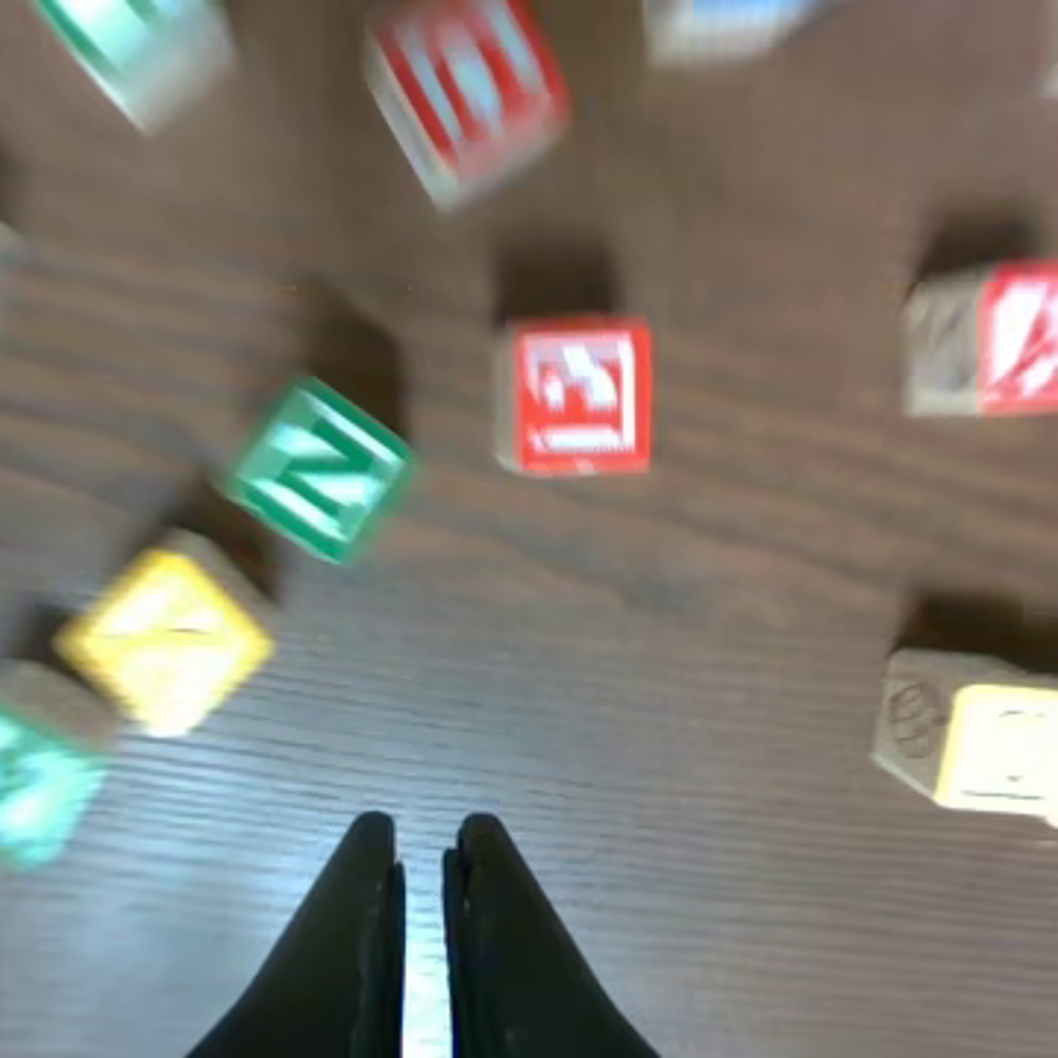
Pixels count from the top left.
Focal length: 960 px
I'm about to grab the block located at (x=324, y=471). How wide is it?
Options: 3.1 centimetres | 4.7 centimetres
3.1 centimetres
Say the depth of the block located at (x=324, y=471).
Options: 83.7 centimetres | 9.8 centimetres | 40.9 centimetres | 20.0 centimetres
20.0 centimetres
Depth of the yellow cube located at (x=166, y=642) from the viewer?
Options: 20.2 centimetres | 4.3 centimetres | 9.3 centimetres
20.2 centimetres
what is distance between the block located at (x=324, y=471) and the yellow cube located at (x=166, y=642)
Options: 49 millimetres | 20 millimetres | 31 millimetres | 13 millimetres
49 millimetres
